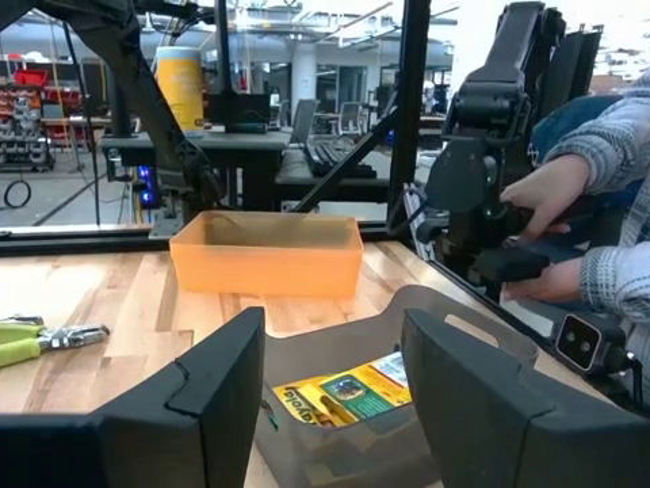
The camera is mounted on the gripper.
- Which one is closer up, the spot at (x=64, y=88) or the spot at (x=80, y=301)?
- the spot at (x=80, y=301)
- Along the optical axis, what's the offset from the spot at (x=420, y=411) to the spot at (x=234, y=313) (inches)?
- approx. 16.9 inches
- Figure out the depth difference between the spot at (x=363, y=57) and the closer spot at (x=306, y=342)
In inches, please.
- approx. 142.8 inches
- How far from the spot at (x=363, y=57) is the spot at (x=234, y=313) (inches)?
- approx. 156.3 inches
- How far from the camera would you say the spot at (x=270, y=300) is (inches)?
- approx. 22.3 inches
